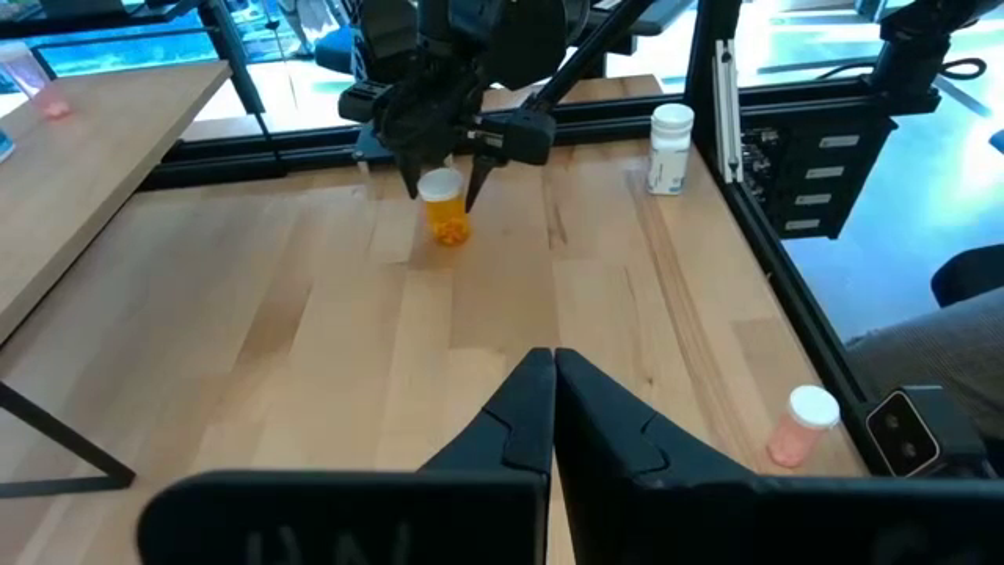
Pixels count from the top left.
The breadth of the white cap @ column 813, row 407 is about 2.7 cm.
As the crow flies, the white cap @ column 813, row 407 to the white bottle @ column 670, row 116 is 31.6 cm.
Along the camera's viewing axis, the white bottle @ column 670, row 116 is 50.1 cm out.
Comparing the orange medicine bottle @ column 441, row 182 with the white cap @ column 813, row 407, the nearer to the camera is the white cap.
